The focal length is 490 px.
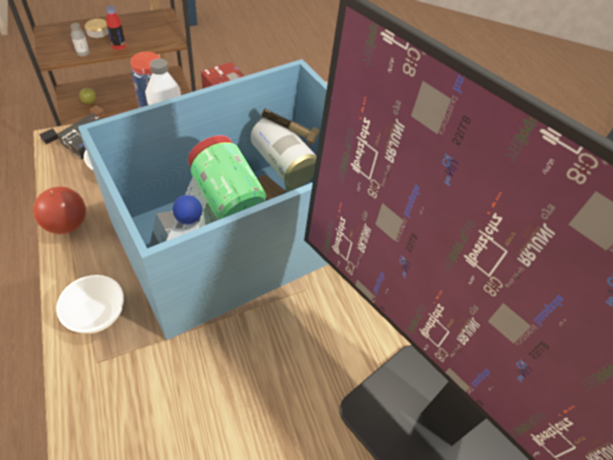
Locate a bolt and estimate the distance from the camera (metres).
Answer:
(292, 126), 0.797 metres

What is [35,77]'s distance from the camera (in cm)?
246.9

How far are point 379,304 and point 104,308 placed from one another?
42.8 cm

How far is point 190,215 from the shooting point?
67.3 centimetres

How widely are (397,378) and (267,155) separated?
398mm

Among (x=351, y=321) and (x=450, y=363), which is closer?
(x=450, y=363)

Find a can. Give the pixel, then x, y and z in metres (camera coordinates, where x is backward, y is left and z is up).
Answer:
[283,152], at (-0.776, 0.036, 0.123)

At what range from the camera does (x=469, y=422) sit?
60.7cm

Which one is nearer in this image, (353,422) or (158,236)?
(353,422)

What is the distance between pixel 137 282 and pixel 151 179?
0.176 meters

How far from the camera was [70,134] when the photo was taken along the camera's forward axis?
0.940 m

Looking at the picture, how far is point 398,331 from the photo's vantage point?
611 millimetres

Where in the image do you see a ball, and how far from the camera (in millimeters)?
(187,209), 670 millimeters

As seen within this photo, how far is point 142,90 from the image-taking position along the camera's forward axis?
0.937 m

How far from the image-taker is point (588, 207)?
344mm

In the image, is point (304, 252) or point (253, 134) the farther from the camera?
point (253, 134)

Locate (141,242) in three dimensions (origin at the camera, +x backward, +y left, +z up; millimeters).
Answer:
(-568, 197, -15)

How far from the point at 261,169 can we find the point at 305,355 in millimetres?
392

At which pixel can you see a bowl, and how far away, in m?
(90, 304), 0.747 m

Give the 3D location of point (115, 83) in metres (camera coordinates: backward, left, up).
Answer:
(-2.048, 0.822, 0.629)

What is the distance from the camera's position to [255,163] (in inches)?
37.05
